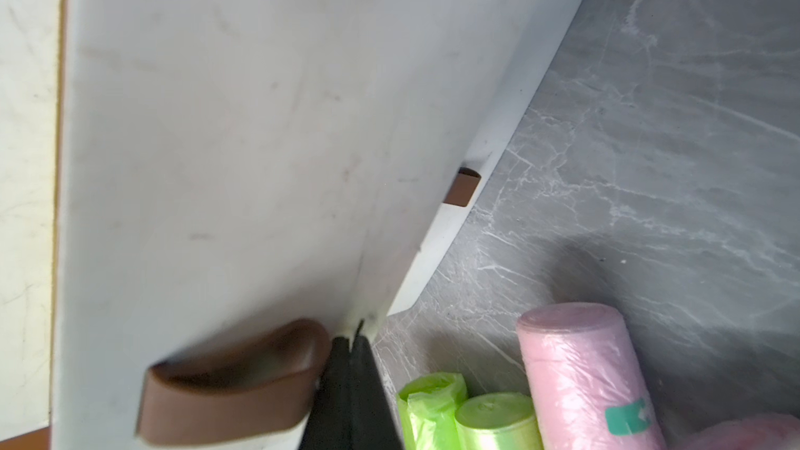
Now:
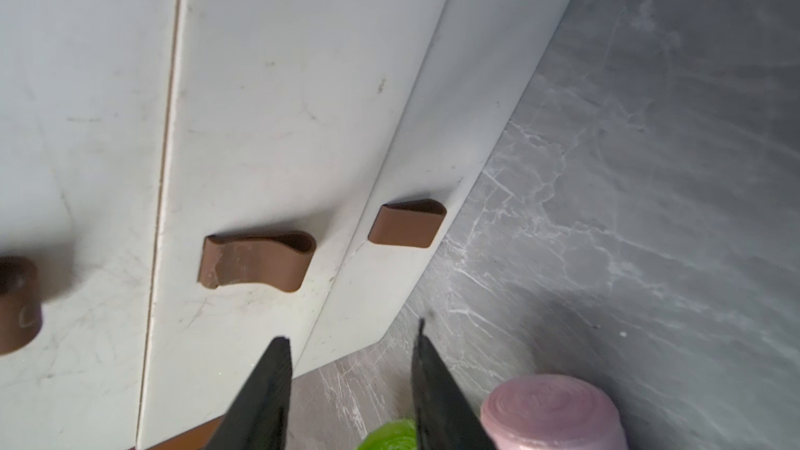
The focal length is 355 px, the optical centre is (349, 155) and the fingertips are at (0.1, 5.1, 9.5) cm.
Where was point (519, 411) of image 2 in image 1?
[547, 318]
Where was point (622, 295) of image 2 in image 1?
[621, 231]
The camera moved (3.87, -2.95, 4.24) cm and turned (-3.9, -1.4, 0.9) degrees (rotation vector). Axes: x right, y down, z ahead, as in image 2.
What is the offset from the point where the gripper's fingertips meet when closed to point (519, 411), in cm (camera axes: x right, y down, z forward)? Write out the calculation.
In image 1: (547, 318)
Lens distortion: small
Corrected for the turn = (547, 318) rotated by (3.9, 1.4, -0.9) degrees = (555, 288)
Shift in y = 288 - 411 = -123 px
Pixels from centre = 288 - 155 = 133 px
Depth = (focal length * move down - pixels from centre * move ahead) / shift = (355 * (-2.95) - 133 * 4.24) / (-123) = (-1047.25 - 563.92) / (-123) = -1611.17 / (-123) = 13.1 cm
Right of the camera ~ 6.3 cm
Down from the camera ~ 8.8 cm
From the fingertips = (right, down, depth) - fingertips = (6.3, 8.8, 13.1) - (0.1, 5.1, 9.5) = (6.2, 3.7, 3.6) cm
Between the fingers? no
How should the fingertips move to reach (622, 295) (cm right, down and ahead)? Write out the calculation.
In image 1: (621, 231)
Lens distortion: small
Corrected for the turn = (621, 231) rotated by (3.9, 1.4, -0.9) degrees = (633, 203)
Shift in y = 203 - 295 = -92 px
Pixels from centre = 203 - 155 = 48 px
Depth = (focal length * move down - pixels from centre * move ahead) / shift = (355 * (-2.95) - 48 * 4.24) / (-92) = (-1047.25 - 203.52) / (-92) = -1250.77 / (-92) = 13.6 cm
Right of the camera ~ 10.5 cm
Down from the camera ~ 5.0 cm
From the fingertips = (right, down, depth) - fingertips = (10.5, 5.0, 13.6) - (0.1, 5.1, 9.5) = (10.4, -0.1, 4.1) cm
Between the fingers? no
